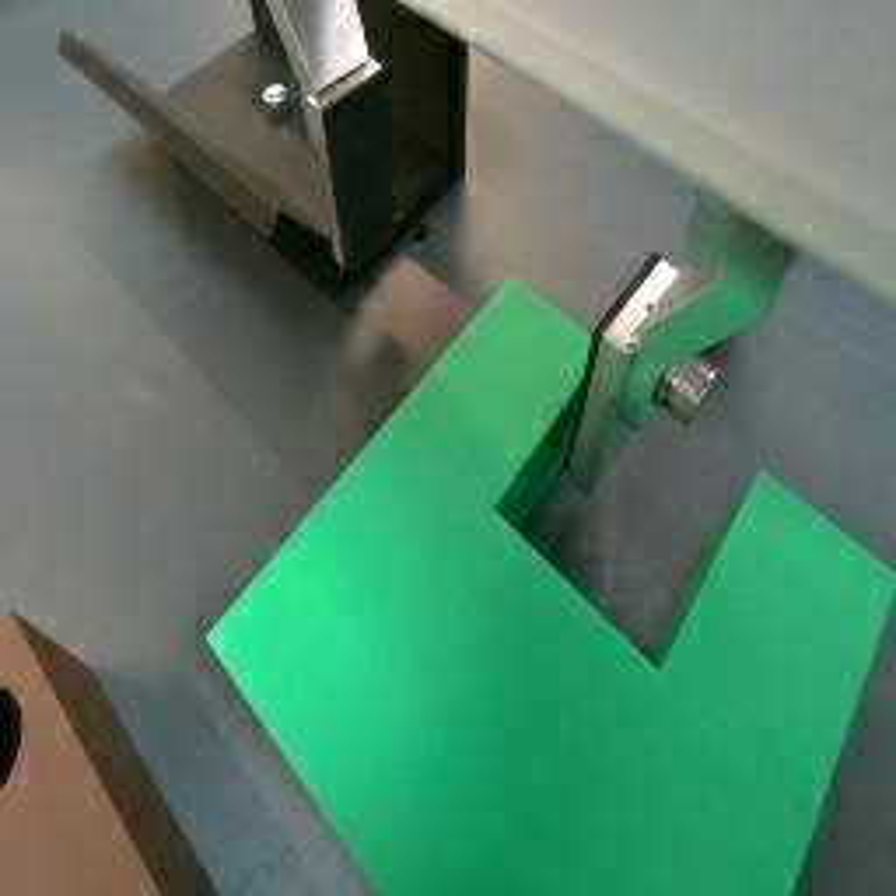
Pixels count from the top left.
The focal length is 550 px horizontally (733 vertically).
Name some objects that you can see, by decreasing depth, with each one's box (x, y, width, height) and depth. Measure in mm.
1. black metal bracket: [60, 0, 409, 270], 135 mm
2. green U-shaped block: [210, 284, 686, 612], 100 mm
3. brown block with hole: [0, 612, 214, 284], 95 mm

